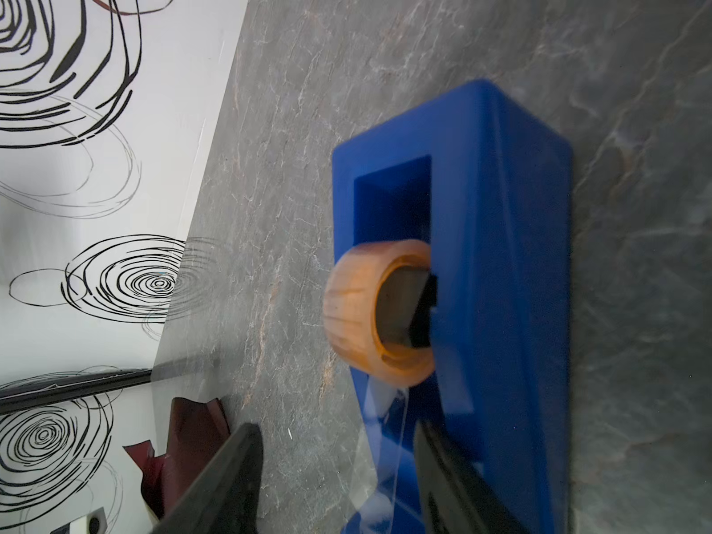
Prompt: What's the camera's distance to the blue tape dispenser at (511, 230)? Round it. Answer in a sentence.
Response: From the viewpoint of this photo, the blue tape dispenser at (511, 230) is 8 cm away.

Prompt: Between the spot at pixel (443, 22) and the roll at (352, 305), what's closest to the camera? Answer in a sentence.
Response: Comparing how far the spot at pixel (443, 22) and the roll at (352, 305) are from the camera, the nearer is the roll at (352, 305).

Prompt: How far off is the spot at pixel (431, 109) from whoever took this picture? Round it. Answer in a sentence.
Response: The scene depth at the spot at pixel (431, 109) is 8 cm.

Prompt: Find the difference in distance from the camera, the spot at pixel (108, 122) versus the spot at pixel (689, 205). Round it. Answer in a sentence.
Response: How much farther the spot at pixel (108, 122) is than the spot at pixel (689, 205) from the camera: 30 cm.

